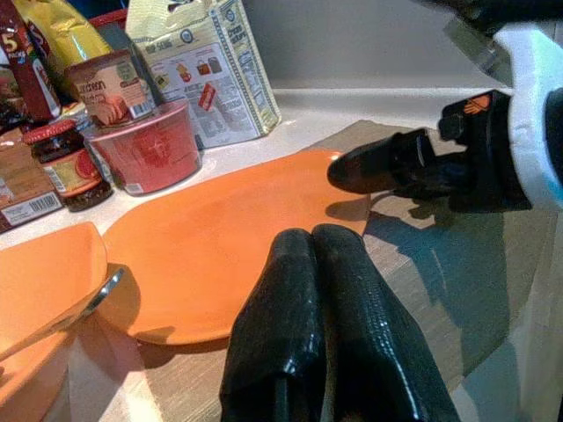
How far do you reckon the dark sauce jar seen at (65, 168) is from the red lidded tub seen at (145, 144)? My estimate is 107 mm.
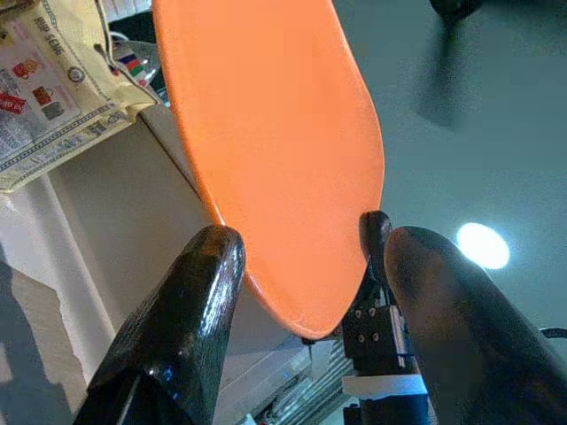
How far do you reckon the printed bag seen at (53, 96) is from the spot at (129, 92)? My estimate is 82 mm.
